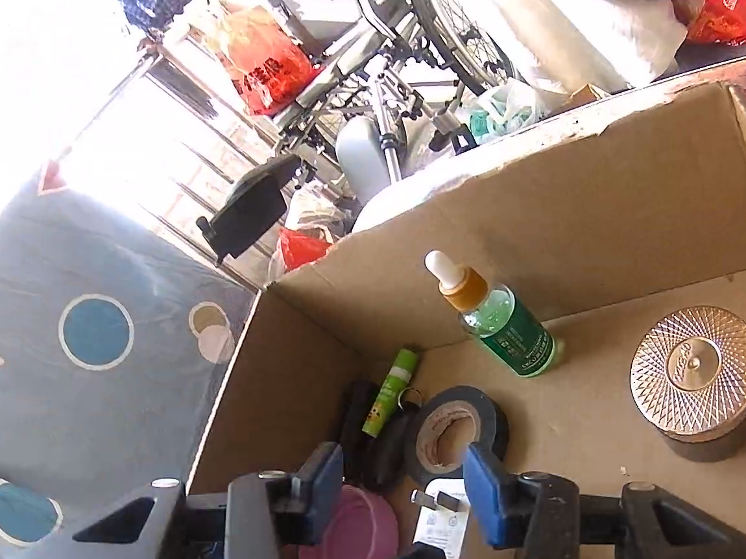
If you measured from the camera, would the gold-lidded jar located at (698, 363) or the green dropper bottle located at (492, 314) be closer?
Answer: The gold-lidded jar.
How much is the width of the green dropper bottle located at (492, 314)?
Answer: 3.2 cm.
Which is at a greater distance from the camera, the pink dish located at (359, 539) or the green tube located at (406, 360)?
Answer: The green tube.
